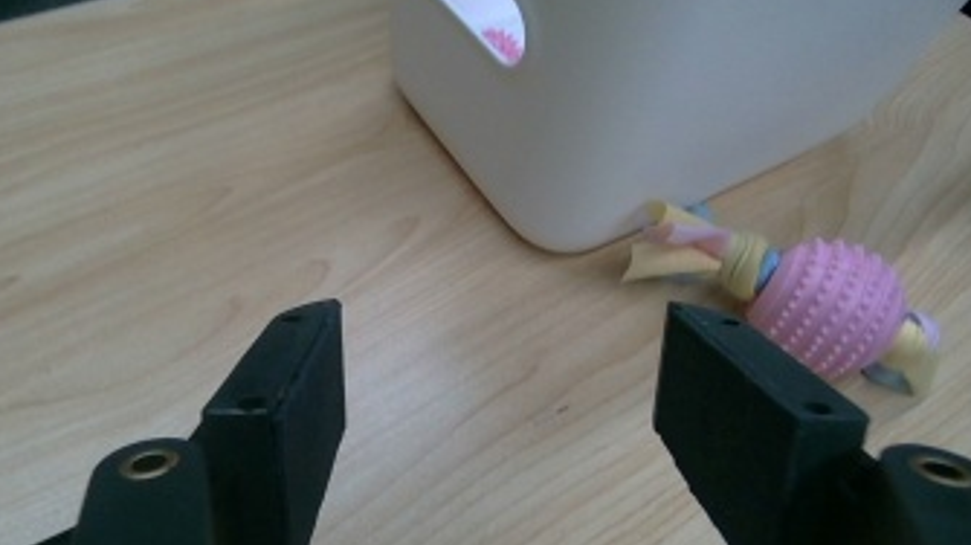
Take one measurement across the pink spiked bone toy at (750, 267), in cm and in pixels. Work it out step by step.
Actual span ≈ 12.5 cm
Edge pixels: (651, 219), (935, 357)
Apparent span = √((935 − 651)² + (357 − 219)²) = 316 px
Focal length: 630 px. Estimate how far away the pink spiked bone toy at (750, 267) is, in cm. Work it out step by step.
Distance from the camera = focal length × actual span ÷ apparent span = 630 × 12.5 ÷ 316 = 24.9 cm
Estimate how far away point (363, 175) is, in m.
0.318
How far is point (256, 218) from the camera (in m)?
0.297
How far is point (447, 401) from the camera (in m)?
0.257
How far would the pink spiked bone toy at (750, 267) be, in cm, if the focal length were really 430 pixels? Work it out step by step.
Distance from the camera = focal length × actual span ÷ apparent span = 430 × 12.5 ÷ 316 = 17.0 cm
